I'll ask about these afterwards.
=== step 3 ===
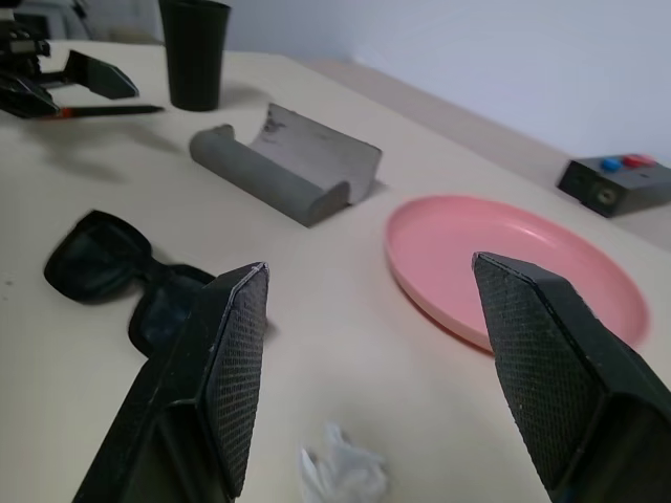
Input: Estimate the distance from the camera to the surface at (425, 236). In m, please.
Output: Approximately 0.348 meters
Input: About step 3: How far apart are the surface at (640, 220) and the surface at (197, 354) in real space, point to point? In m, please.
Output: Approximately 0.576 meters
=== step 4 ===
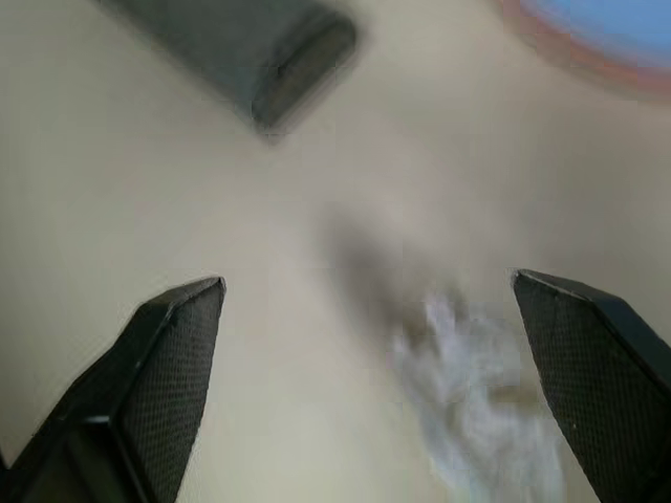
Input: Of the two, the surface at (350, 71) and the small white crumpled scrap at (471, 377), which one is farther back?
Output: The surface at (350, 71)
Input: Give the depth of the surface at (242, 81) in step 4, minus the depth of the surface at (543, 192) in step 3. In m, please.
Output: -0.333 meters
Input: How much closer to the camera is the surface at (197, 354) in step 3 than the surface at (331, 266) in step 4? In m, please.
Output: 0.104 meters
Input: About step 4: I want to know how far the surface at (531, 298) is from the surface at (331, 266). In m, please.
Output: Approximately 0.087 meters
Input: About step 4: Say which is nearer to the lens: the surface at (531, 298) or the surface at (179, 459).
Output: The surface at (179, 459)
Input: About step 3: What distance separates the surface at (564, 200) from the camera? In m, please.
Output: Approximately 0.494 meters
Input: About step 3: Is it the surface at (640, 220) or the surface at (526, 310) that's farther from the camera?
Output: The surface at (640, 220)
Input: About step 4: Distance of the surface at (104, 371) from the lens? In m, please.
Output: Approximately 0.061 meters
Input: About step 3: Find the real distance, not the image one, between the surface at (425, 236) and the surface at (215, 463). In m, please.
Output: Approximately 0.304 meters
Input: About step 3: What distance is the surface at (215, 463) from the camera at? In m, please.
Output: Approximately 0.064 meters
